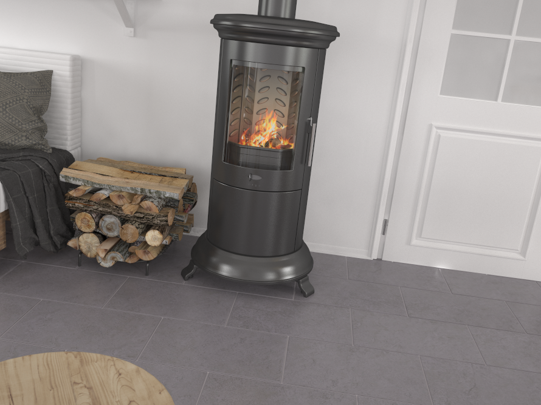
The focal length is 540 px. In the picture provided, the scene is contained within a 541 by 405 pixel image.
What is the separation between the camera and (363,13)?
260cm

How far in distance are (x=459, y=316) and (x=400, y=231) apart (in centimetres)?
62

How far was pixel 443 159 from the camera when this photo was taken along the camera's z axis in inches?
109

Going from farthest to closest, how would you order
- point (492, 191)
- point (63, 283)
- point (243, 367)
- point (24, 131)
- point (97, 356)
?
point (492, 191) > point (24, 131) > point (63, 283) > point (243, 367) > point (97, 356)

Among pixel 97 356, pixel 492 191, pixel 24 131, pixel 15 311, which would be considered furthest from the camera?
pixel 492 191

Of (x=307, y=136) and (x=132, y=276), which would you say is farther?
(x=132, y=276)

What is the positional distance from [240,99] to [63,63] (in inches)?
42.7

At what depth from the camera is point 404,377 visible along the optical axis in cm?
192

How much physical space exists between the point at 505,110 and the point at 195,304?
1.77 metres

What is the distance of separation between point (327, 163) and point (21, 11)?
178 centimetres

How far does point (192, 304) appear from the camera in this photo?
2273 millimetres

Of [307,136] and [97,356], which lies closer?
[97,356]

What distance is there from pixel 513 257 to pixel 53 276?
230 centimetres

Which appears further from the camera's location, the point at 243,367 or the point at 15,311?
the point at 15,311

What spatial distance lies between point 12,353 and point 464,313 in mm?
1857

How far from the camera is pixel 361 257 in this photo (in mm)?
2950

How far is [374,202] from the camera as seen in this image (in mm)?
2866

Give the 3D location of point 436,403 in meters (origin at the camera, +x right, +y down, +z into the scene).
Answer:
(0.55, 0.67, 1.81)

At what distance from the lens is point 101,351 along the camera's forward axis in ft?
6.21

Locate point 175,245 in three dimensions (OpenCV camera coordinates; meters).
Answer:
(-0.50, 0.23, 2.86)

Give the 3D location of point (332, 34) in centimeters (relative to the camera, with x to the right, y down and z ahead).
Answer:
(25, -68, 217)

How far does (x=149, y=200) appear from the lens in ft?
7.74

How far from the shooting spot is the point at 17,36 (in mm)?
2812
